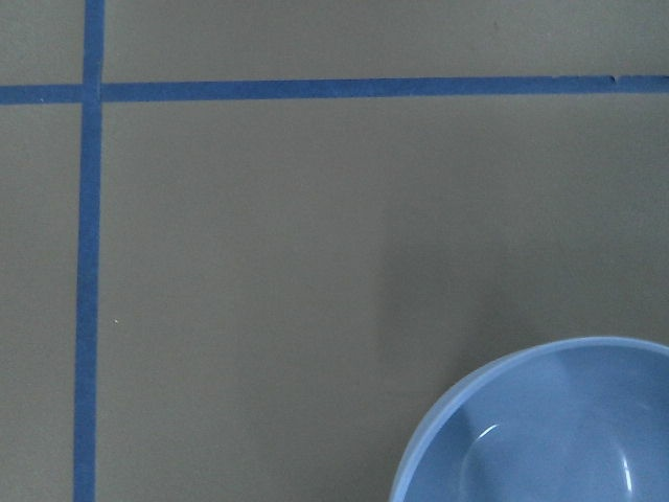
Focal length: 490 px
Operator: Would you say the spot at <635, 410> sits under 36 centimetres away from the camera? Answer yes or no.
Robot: Yes.
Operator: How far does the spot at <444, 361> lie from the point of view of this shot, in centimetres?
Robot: 23.4
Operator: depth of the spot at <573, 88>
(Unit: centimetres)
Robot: 25.0
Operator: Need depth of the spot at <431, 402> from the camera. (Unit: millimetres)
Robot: 232
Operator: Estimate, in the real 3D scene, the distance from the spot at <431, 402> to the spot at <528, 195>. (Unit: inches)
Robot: 4.5
